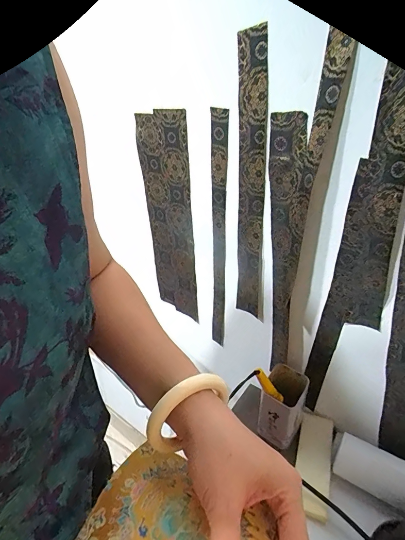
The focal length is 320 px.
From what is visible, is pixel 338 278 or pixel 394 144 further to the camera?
pixel 338 278

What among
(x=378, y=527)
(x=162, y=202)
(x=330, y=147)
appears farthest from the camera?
(x=162, y=202)

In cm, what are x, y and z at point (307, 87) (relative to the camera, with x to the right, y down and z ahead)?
(11.7, -20.3, 35.3)

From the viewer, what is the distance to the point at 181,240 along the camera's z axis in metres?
0.596

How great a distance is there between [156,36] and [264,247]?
0.348 m

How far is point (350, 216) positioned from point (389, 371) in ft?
0.776

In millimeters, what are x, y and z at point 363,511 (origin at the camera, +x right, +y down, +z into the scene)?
(223, 334, 438)

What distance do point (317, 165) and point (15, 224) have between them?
0.322 metres

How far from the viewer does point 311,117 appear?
1.171 feet

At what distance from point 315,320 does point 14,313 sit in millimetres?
424

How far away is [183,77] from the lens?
45.6 cm

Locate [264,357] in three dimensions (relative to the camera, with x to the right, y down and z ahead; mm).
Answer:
(115, 162, 588)

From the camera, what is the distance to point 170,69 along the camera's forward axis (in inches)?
18.35

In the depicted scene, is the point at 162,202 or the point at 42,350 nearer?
the point at 42,350

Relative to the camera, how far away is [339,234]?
40.3 centimetres

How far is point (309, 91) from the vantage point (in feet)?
1.155

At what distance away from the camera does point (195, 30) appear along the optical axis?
0.421 metres

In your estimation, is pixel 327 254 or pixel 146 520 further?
pixel 327 254

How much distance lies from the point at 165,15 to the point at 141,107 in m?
0.127

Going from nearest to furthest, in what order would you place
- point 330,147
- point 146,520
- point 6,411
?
point 6,411 → point 146,520 → point 330,147

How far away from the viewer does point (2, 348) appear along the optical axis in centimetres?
16.7

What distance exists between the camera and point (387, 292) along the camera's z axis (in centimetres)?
39.0

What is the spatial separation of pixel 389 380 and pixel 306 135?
0.357 metres
